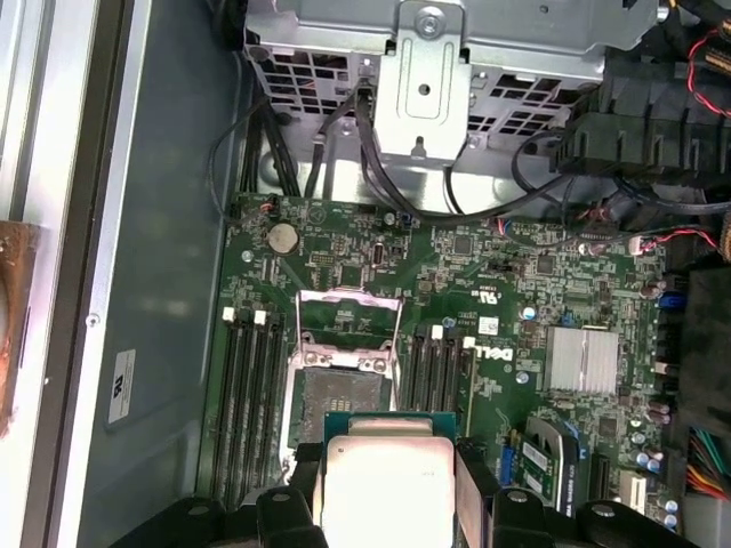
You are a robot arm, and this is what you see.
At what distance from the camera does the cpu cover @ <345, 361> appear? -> 29.9 centimeters
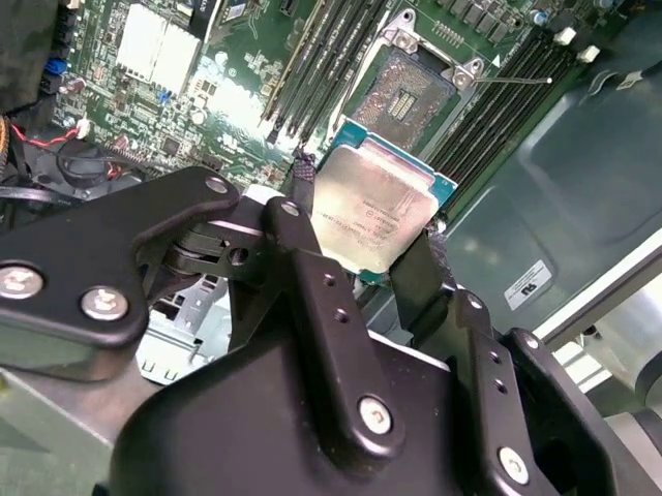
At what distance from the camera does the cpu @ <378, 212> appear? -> 14.4 centimeters
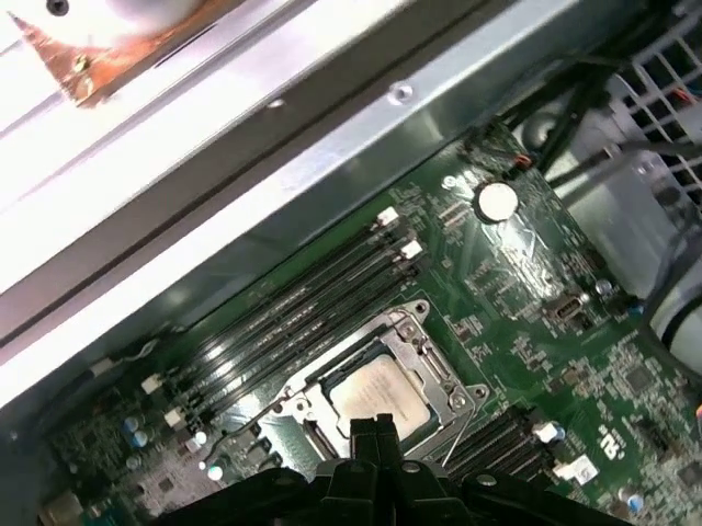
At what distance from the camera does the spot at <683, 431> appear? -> 23.3 centimeters
